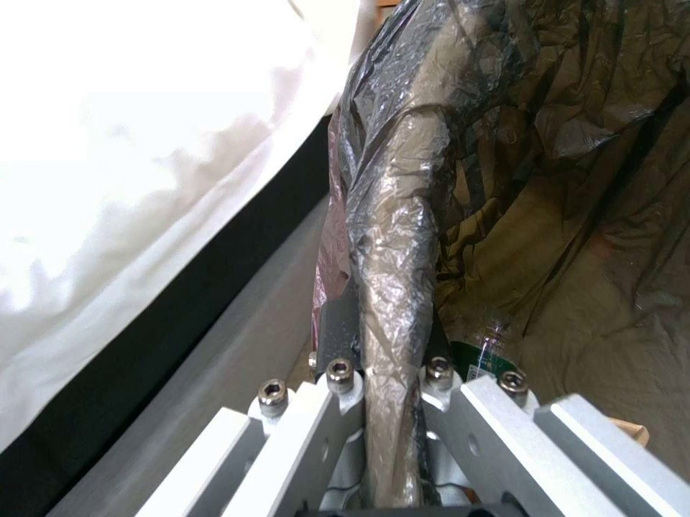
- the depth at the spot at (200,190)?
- 309 millimeters
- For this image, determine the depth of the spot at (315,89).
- 401 millimeters
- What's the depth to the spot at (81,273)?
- 241 millimeters
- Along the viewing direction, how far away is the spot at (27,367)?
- 224 millimeters
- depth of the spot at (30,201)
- 217 millimeters
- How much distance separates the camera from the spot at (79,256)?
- 239 millimeters
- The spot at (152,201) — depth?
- 274 millimeters
